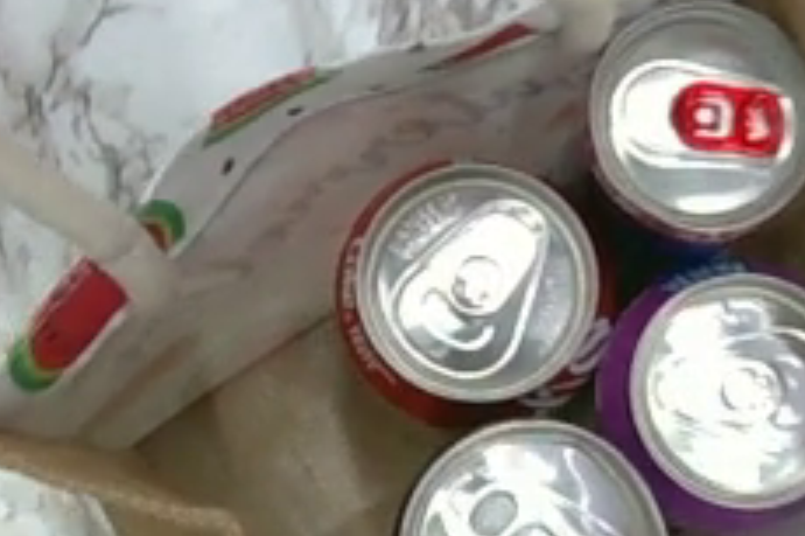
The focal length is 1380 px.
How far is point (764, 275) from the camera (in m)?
0.32
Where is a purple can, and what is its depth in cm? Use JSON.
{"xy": [729, 387], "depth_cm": 31.6}
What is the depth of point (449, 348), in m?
0.31
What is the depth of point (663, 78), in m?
0.30
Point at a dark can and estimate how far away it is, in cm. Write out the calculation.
Position in the image: (474, 285)
Edge pixels: (341, 316), (603, 265)
Apparent span = √((603 - 341)² + (316 - 265)²) = 267 px
Physical span ≈ 6.0 cm
Distance from the camera = focal length · physical span / apparent span = 1380 · 6.0 / 267 = 31.0 cm
